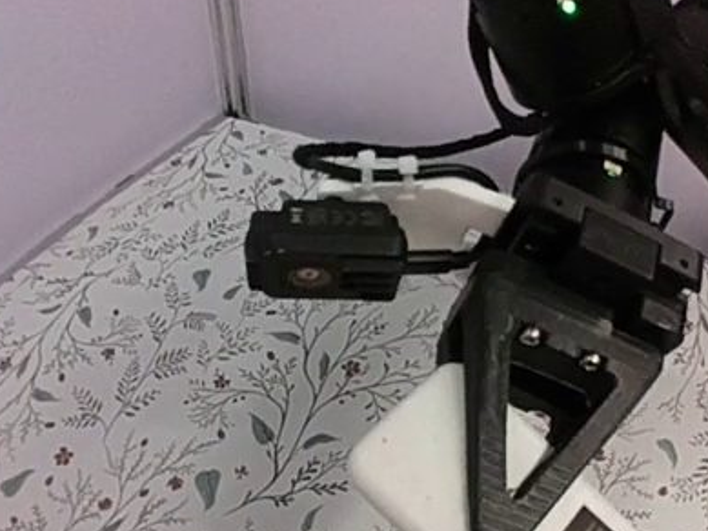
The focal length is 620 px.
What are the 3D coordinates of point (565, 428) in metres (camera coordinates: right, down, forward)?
(0.074, 0.057, 0.203)

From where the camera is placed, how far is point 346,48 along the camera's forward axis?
0.761 metres

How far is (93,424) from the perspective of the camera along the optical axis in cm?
45.9

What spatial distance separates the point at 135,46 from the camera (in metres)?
0.708

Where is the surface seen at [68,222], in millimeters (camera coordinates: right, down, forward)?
(-335, -54, 677)

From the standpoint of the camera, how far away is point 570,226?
17.8 cm

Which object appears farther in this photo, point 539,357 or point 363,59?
point 363,59

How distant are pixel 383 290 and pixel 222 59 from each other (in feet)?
2.389

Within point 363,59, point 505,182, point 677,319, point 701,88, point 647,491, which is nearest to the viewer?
point 677,319

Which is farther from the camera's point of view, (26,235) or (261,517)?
(26,235)

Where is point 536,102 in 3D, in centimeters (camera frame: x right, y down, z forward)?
(6.9, -6.4, 22.8)

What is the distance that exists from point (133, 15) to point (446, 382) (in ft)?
2.213

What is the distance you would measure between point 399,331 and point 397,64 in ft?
1.211

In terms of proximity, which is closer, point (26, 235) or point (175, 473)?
point (175, 473)

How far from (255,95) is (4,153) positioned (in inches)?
15.63

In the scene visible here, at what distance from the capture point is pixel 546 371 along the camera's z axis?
19.1cm

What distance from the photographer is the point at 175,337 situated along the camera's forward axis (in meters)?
0.530

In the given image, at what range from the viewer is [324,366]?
19.66 inches

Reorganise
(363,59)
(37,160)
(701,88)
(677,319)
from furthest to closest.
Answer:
(363,59)
(37,160)
(701,88)
(677,319)

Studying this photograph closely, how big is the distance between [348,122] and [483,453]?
2.293 ft

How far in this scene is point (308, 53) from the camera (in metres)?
0.796

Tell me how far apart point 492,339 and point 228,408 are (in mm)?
333

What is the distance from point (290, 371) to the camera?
49.6 centimetres
